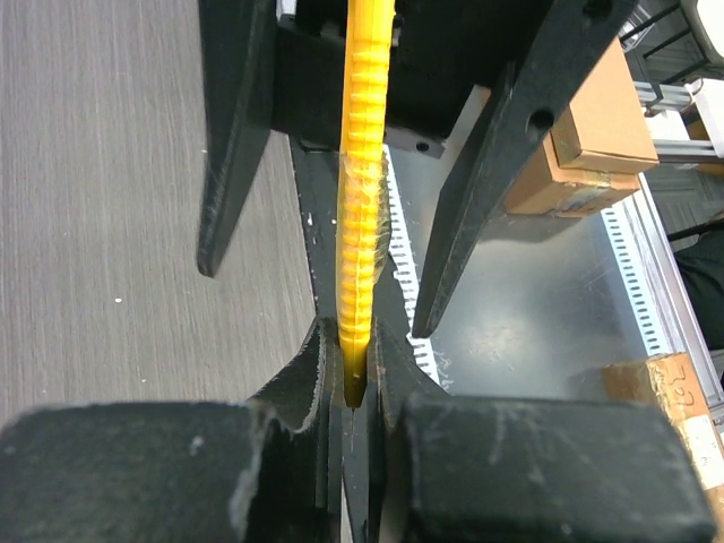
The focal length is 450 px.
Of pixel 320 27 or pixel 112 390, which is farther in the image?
pixel 112 390

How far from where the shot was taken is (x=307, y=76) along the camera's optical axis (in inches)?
6.82

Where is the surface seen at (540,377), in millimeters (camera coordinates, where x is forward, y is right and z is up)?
(550, 220, -129)

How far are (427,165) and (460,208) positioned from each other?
1.507 feet

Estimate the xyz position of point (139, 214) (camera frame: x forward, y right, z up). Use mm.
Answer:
(451, -228, 61)

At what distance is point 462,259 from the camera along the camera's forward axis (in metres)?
0.155

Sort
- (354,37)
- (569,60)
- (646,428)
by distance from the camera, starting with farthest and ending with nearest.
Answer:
(569,60)
(354,37)
(646,428)

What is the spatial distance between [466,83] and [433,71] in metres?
0.014

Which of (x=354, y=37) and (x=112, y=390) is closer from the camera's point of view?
(x=354, y=37)

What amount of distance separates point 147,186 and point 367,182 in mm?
432

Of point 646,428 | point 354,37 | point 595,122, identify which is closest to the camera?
point 646,428

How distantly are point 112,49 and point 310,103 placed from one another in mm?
444

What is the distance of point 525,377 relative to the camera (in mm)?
543

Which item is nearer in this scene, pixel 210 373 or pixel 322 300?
pixel 210 373

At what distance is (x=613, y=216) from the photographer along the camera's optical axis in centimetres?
68.3

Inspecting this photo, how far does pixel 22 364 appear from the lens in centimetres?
38.1

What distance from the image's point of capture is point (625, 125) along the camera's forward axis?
0.545m

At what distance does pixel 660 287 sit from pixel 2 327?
2.688ft

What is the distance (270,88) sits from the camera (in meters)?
0.173

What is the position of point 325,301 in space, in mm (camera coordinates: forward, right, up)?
(489, -41, -30)

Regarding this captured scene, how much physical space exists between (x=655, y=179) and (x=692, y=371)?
5.585ft

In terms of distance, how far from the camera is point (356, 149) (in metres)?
0.100

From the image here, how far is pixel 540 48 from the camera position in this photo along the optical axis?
0.129m
